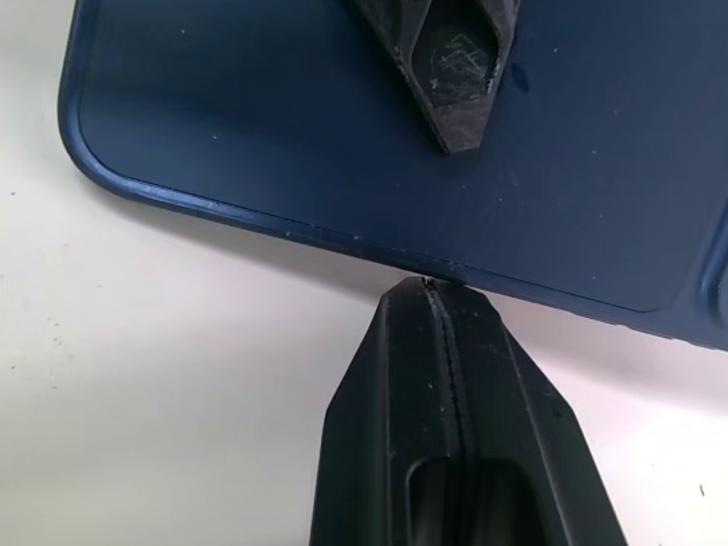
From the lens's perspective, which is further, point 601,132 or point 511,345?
point 601,132

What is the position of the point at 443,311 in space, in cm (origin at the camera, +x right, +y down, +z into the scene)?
(1.2, 0.6, 7.9)

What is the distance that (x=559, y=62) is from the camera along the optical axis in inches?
3.72

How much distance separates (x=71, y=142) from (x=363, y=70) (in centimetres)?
4.8

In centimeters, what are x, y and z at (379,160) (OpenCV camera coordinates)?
(0.3, -1.9, 9.0)

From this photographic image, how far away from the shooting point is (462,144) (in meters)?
0.089

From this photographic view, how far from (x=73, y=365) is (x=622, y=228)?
11.0cm

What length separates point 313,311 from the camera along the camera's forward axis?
107 mm

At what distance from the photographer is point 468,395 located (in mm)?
64

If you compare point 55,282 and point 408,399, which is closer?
point 408,399

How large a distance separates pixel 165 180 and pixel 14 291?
1.52 inches

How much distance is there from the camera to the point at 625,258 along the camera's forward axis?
4.11 inches

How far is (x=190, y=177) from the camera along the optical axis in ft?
0.284

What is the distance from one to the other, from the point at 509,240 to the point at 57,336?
0.282 feet

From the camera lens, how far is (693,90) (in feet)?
0.346

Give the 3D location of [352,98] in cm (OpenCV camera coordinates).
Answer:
(-0.2, -2.9, 8.7)

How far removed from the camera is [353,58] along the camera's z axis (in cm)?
8.6

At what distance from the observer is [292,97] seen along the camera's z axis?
0.086 m

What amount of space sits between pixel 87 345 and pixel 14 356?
1.3cm

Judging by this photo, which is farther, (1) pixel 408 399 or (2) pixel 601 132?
(2) pixel 601 132
